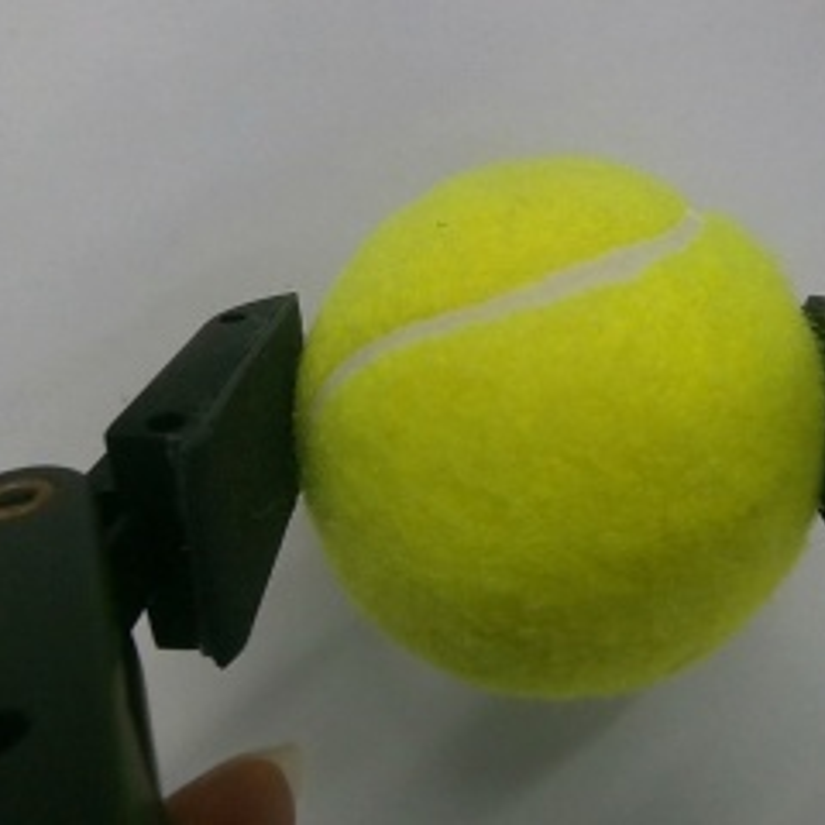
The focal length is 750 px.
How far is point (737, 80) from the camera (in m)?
0.164
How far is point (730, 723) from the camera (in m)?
0.134
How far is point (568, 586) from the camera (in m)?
0.081
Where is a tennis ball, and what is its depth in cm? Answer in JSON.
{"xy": [558, 414], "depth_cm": 7.7}
